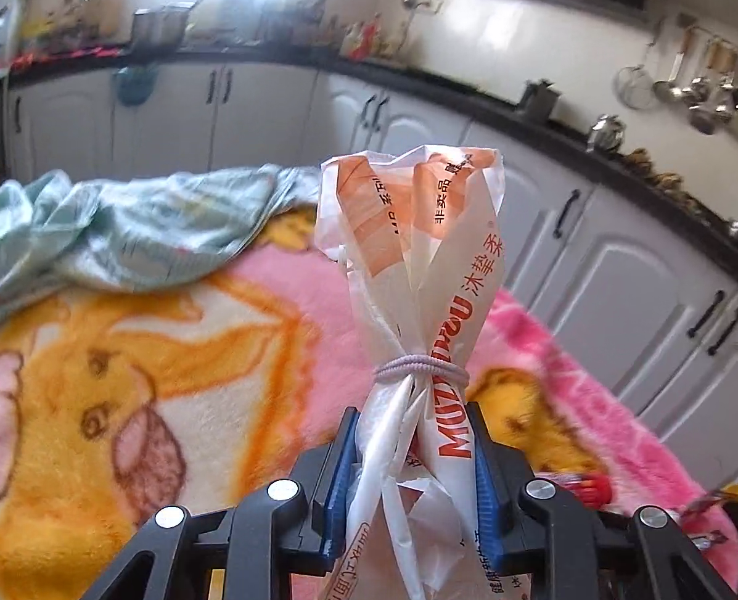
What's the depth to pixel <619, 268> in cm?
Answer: Looks like 70.3 cm.
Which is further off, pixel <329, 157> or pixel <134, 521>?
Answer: Pixel <329, 157>, it's more distant.
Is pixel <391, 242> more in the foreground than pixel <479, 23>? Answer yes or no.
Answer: yes
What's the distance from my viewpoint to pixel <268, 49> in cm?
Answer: About 133.5 cm.
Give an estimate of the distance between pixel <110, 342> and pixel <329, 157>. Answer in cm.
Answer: It comes to 136.3 cm.
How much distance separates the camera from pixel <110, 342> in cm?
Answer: Its depth is about 24.3 cm.
